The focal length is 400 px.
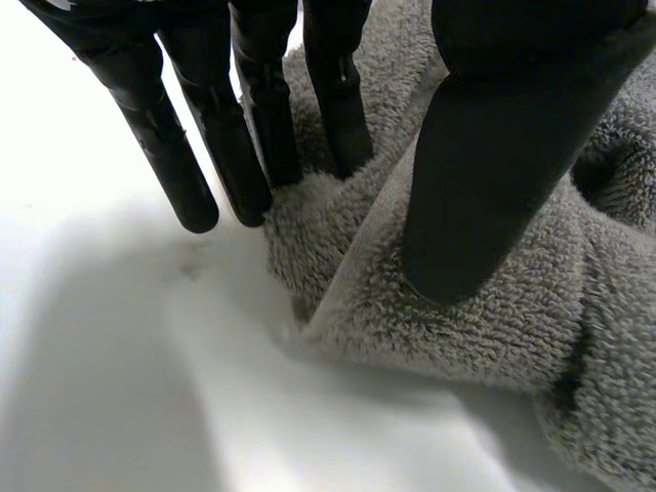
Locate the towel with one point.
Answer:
[482,339]

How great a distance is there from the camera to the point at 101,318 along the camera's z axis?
0.694 feet

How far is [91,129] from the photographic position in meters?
0.31

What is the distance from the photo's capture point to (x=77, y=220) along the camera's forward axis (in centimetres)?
24.5

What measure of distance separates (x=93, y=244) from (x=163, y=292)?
0.180 feet

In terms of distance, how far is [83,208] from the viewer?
0.25 meters

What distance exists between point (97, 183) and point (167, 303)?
0.11 meters

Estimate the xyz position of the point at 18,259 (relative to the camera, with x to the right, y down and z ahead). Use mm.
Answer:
(-170, 6, 218)

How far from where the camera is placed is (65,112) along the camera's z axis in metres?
0.32

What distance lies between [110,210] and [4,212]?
0.06 meters

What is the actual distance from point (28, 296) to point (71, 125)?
159 mm

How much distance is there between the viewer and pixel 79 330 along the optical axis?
205 millimetres

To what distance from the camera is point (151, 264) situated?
23.5cm

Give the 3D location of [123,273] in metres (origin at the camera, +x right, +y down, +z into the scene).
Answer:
(-0.117, 0.014, 0.229)

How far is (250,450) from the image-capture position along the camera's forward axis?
185 millimetres
